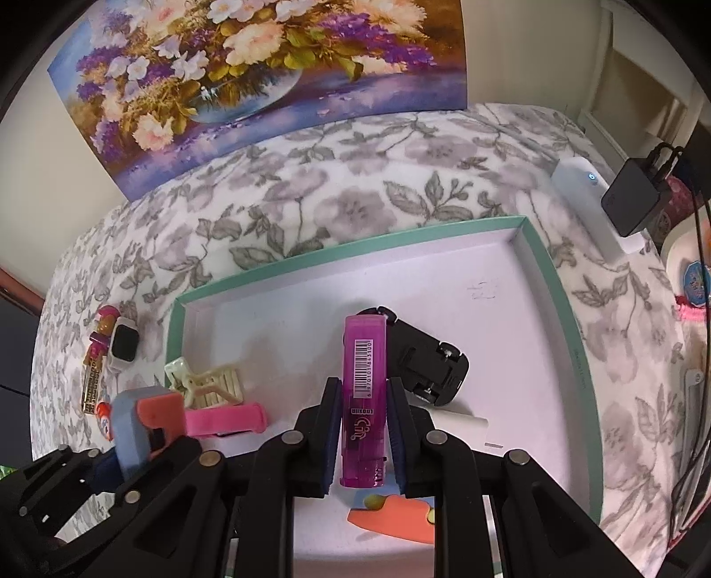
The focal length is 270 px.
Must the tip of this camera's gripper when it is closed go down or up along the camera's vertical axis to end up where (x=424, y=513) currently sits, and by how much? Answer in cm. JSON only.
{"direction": "down", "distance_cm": 7.7}

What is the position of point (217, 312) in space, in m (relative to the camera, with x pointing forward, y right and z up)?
(0.216, -0.125, 0.001)

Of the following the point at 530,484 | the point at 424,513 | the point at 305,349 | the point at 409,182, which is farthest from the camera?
the point at 409,182

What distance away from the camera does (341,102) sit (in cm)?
26.6

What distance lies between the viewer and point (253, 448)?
17.2cm

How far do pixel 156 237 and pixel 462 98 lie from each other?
440mm

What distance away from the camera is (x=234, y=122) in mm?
275

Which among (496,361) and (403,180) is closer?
(496,361)

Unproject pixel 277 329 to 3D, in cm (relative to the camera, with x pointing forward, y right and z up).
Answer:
(20.1, -6.3, -1.2)

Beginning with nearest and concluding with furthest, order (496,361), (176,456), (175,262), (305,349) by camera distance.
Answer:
(176,456) → (496,361) → (305,349) → (175,262)

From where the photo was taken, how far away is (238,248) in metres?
0.238

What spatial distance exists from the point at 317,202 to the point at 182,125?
27.1 cm

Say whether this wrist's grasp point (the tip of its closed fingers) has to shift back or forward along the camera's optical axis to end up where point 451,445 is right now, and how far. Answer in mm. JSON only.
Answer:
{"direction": "back", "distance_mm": 55}

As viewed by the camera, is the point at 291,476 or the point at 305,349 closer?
the point at 291,476

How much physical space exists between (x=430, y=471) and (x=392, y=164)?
0.259m

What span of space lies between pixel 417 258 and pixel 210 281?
0.621 ft

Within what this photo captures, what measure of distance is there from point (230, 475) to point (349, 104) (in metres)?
0.373

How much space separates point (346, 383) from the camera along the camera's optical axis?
0.118 m

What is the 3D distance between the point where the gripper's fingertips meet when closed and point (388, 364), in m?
0.026

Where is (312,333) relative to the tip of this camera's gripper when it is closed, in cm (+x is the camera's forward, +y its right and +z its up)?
(6.5, -3.6, 2.2)

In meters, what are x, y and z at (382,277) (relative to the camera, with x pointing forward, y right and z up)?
(0.200, 0.016, 0.026)

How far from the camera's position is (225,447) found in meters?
0.175

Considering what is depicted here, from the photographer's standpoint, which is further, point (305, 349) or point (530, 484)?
point (305, 349)

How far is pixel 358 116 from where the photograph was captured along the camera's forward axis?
0.285m

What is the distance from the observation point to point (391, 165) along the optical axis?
0.790 ft

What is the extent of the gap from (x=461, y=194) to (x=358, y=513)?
0.832 ft

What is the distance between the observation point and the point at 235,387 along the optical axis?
18.5cm
